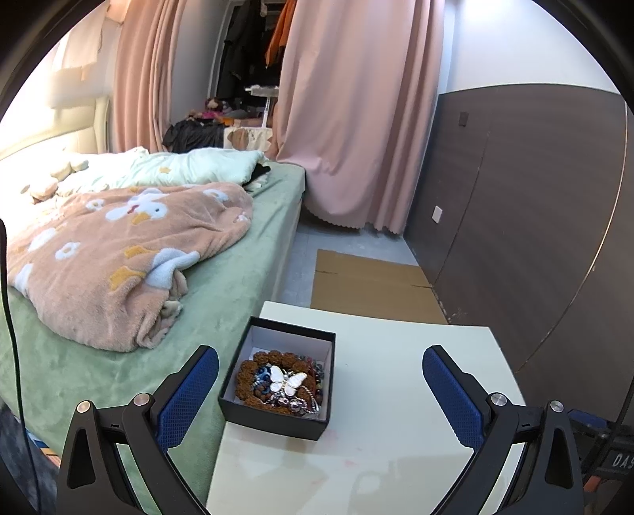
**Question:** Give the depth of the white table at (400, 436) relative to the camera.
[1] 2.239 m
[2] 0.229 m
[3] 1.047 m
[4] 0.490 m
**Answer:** 2

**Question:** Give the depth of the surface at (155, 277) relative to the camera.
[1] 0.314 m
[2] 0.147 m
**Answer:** 1

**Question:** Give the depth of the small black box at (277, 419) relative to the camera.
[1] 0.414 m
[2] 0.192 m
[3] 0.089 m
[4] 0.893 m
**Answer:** 2

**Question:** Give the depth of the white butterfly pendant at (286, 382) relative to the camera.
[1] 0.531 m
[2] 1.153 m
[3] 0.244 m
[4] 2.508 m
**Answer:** 3

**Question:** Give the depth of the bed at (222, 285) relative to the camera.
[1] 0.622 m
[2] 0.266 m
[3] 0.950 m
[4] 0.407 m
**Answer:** 4

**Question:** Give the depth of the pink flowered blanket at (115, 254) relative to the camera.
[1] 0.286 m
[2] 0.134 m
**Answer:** 1

